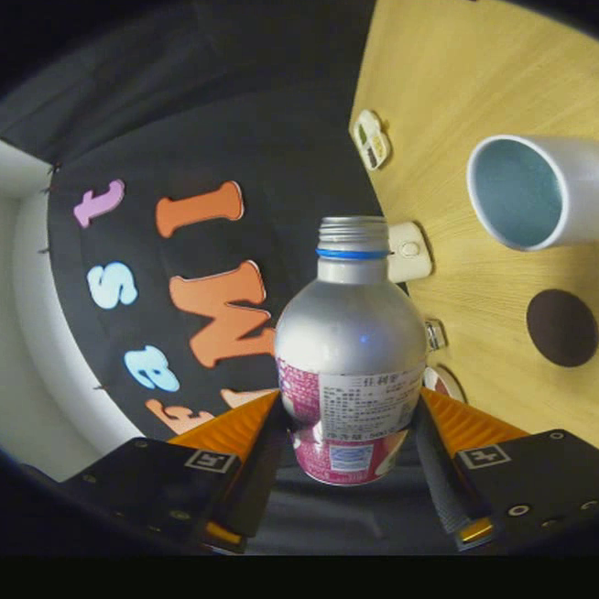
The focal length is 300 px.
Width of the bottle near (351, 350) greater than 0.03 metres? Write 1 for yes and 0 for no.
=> 1
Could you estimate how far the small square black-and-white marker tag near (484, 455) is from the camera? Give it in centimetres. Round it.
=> That's 7 centimetres.
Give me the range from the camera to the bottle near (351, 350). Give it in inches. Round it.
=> Roughly 4 inches from the viewpoint.
